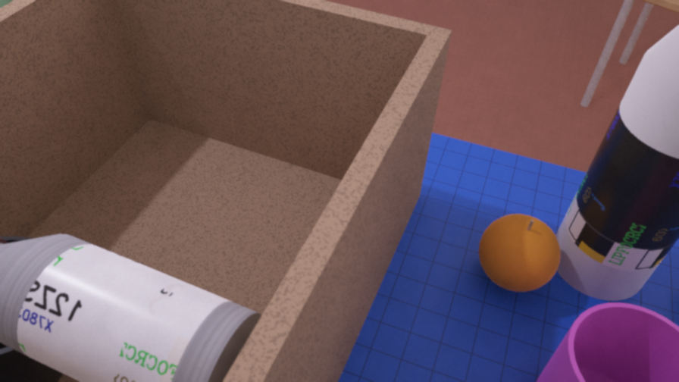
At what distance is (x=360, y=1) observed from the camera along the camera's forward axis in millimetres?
2553

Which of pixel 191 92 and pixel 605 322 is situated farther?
pixel 191 92

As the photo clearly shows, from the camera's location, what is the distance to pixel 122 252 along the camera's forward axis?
456 millimetres

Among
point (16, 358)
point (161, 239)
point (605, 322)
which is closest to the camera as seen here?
point (16, 358)

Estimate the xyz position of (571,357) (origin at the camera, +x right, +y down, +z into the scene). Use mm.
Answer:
(131, 94, 315)

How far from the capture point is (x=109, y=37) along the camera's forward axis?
1.586 ft

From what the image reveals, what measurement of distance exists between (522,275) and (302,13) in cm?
25.3

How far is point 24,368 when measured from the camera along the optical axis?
312 mm

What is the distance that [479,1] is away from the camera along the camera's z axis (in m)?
2.58

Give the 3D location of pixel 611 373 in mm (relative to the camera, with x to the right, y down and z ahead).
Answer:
(189, 127, 387)

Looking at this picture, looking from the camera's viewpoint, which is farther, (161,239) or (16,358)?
(161,239)

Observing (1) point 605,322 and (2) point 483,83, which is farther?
(2) point 483,83

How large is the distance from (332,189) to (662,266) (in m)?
0.29

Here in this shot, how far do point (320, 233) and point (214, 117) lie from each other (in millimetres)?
306

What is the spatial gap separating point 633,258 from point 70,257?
36.7cm

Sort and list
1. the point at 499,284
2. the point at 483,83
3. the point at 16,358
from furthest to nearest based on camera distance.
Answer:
the point at 483,83 → the point at 499,284 → the point at 16,358

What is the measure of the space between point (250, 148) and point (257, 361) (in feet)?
1.14

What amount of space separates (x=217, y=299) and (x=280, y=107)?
0.26m

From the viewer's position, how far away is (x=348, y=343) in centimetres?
38.0

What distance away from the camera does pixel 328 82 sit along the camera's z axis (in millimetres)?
448

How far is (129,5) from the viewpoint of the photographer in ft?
1.56

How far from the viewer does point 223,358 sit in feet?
0.79

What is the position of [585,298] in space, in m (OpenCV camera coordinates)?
(0.195, 0.085, 0.441)
